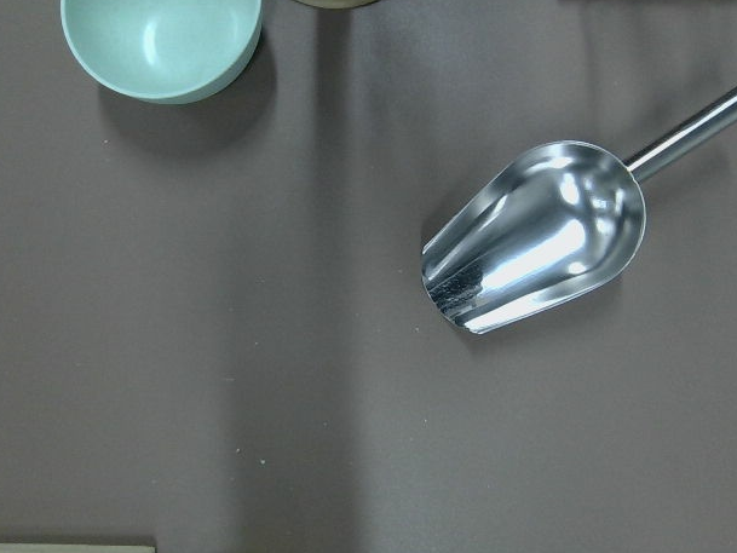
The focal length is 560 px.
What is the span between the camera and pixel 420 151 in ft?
1.330

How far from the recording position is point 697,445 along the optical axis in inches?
14.88

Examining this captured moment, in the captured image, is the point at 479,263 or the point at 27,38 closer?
the point at 479,263

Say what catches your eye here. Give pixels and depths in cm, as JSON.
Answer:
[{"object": "shiny metal scoop", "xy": [534, 237], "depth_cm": 37.1}]

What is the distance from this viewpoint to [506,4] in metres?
0.409

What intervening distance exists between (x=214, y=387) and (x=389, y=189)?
19.0 cm

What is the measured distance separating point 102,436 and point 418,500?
23.0cm

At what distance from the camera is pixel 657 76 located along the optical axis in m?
0.398

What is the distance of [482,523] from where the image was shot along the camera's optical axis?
0.384 m

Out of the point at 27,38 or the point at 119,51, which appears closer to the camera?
the point at 119,51

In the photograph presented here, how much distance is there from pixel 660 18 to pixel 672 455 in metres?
0.309

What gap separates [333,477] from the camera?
393mm

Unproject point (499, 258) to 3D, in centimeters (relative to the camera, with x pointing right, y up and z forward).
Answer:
(8.8, 1.2, 37.5)

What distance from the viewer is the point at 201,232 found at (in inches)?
16.20

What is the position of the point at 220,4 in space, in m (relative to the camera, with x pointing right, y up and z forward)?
(-0.110, 0.203, 0.415)

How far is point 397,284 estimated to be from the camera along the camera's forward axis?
1.311ft

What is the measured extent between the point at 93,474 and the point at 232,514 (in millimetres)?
105

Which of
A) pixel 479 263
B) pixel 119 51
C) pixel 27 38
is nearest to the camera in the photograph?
pixel 479 263
